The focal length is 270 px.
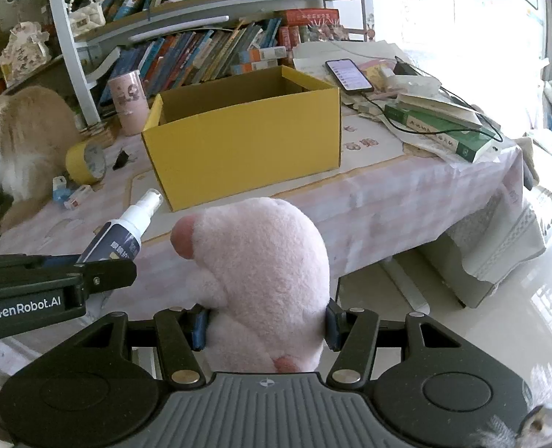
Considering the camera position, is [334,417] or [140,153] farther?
[140,153]

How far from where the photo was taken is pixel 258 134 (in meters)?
0.316

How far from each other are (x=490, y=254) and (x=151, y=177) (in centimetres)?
88.9

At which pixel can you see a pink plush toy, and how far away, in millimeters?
[260,274], 108 millimeters

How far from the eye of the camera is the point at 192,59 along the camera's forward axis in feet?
2.409

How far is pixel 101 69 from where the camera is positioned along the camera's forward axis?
0.603 metres

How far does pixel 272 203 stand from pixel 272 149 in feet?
0.752

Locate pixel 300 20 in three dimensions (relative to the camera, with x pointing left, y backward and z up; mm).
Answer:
(-94, -764, 712)

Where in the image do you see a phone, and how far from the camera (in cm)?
(349, 74), 60.7 cm

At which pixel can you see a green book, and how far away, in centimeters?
(458, 135), 40.0 centimeters

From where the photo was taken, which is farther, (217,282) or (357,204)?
(357,204)

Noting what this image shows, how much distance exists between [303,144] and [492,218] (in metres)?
0.639

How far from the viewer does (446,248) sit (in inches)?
35.59

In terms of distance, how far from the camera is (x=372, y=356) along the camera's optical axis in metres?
0.065

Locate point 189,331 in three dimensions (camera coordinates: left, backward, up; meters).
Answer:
(0.032, -0.092, -0.039)

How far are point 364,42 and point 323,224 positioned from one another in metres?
0.661

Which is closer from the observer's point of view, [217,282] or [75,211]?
[217,282]

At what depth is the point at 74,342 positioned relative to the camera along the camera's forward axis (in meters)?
0.058

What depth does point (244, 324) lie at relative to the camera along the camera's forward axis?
0.104 m

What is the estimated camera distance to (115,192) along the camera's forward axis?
0.411m
